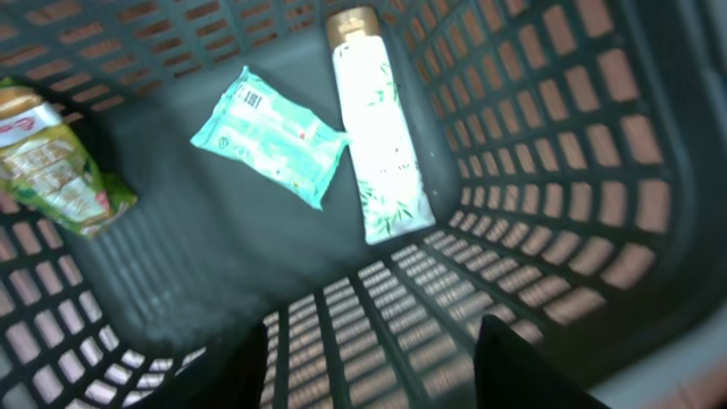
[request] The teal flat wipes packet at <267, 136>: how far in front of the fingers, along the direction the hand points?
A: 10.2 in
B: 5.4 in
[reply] A
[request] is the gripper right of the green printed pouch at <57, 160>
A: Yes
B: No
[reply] A
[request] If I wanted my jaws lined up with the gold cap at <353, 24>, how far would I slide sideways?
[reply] Left by 0.4 in.
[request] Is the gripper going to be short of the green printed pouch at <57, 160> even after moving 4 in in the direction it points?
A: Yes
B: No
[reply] A
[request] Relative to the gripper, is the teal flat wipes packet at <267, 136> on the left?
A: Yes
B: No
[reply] A
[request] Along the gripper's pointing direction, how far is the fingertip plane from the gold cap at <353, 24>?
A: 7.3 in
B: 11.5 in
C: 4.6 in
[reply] B
